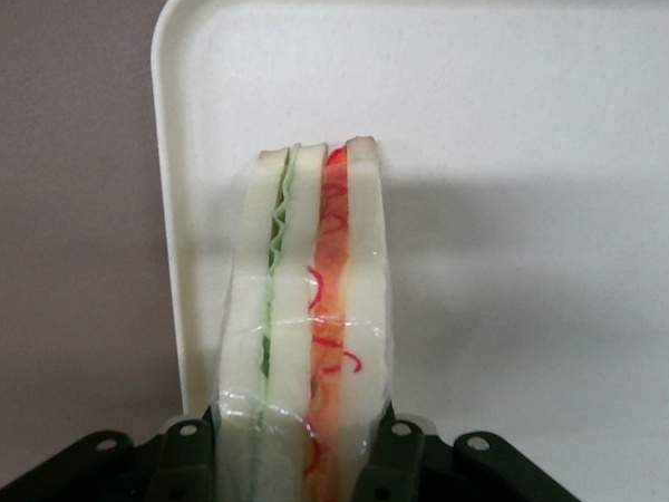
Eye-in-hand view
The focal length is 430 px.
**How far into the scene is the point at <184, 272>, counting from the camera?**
Approx. 0.185 m

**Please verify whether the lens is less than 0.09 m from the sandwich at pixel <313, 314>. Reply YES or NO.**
NO

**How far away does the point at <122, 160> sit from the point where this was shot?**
Approx. 0.179 m

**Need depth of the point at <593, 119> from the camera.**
Approx. 0.170 m

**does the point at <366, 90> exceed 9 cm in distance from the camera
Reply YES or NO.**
YES

